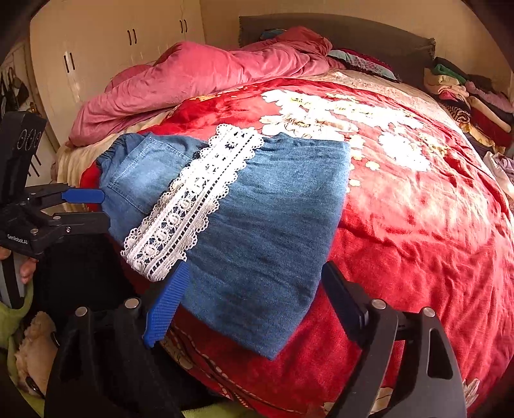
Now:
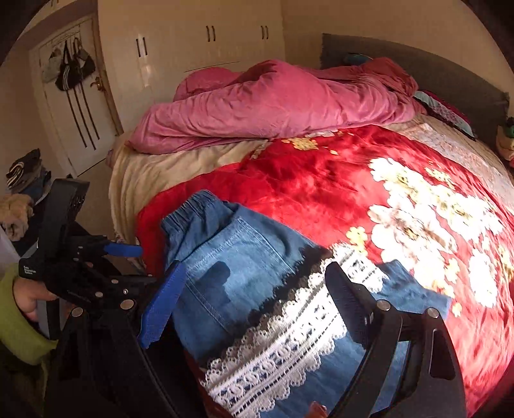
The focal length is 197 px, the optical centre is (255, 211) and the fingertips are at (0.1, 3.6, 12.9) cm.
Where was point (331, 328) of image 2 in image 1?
[223, 178]
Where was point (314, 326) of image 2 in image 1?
[207, 178]
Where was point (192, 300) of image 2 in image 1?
[116, 196]
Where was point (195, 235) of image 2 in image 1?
[120, 158]
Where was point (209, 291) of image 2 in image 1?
[130, 189]
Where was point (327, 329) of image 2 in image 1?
[219, 178]
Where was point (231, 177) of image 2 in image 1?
[149, 130]
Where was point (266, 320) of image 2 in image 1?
[170, 188]
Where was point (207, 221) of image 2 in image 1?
[127, 147]
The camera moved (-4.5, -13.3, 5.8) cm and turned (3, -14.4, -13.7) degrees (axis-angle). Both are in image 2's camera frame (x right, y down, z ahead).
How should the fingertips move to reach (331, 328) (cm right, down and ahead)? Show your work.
In image 1: (223, 178)
Lens distortion: too large to triangulate
Estimated depth ≈ 14.8 cm
Right of the camera ≈ 6.9 cm
Down from the camera ≈ 10.7 cm
Offset = (right, down, depth) − fingertips = (6.9, 10.7, 14.8) − (0.1, 3.6, 12.9) = (6.8, 7.1, 1.9) cm
Between the fingers? no
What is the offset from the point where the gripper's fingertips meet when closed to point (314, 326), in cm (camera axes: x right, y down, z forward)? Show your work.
In image 1: (207, 178)
Lens distortion: too large to triangulate
Estimated depth ≈ 15.1 cm
Right of the camera ≈ 5.4 cm
Down from the camera ≈ 10.4 cm
Offset = (right, down, depth) − fingertips = (5.4, 10.4, 15.1) − (0.1, 3.6, 12.9) = (5.3, 6.8, 2.2) cm
Between the fingers? no
